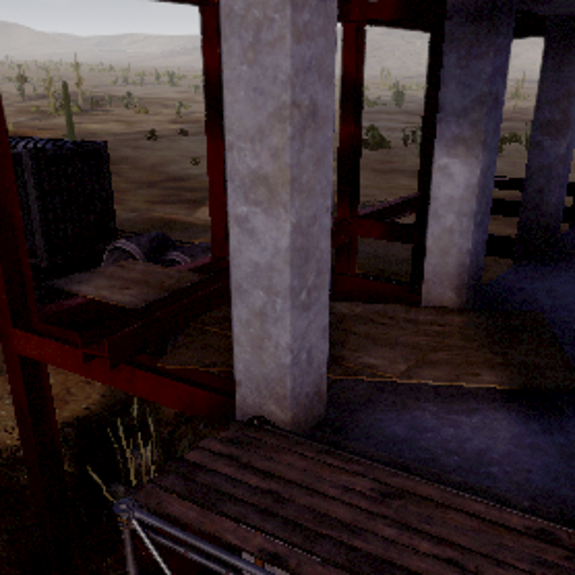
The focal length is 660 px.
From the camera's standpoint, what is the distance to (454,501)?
4390mm

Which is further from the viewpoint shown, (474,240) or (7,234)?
(474,240)

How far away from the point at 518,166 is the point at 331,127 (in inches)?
2911

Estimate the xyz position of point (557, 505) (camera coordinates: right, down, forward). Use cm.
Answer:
(204, 166, 476)

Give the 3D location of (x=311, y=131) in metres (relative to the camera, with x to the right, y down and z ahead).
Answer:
(0.19, -1.11, 5.18)

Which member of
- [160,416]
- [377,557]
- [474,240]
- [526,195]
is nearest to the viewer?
[377,557]

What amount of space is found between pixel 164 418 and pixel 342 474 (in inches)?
379

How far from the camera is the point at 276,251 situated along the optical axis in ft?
17.3

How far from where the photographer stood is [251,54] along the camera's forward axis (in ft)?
16.4

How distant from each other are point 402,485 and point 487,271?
1941 cm

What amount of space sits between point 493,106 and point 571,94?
378 centimetres

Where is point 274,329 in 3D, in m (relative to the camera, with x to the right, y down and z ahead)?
(-0.10, 0.39, 5.48)

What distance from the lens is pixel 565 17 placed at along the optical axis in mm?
10532

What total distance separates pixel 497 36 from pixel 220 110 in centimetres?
425

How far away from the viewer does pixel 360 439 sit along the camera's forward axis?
18.8 feet

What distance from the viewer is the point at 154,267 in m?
10.4

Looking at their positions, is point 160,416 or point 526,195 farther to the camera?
point 160,416

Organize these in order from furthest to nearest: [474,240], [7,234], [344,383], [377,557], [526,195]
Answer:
1. [526,195]
2. [474,240]
3. [7,234]
4. [344,383]
5. [377,557]

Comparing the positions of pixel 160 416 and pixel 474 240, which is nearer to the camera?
pixel 474 240

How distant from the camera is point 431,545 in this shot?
3.93m

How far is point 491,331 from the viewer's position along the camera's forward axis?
7.77 metres

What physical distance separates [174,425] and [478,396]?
832 centimetres

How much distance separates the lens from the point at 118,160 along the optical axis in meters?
76.3
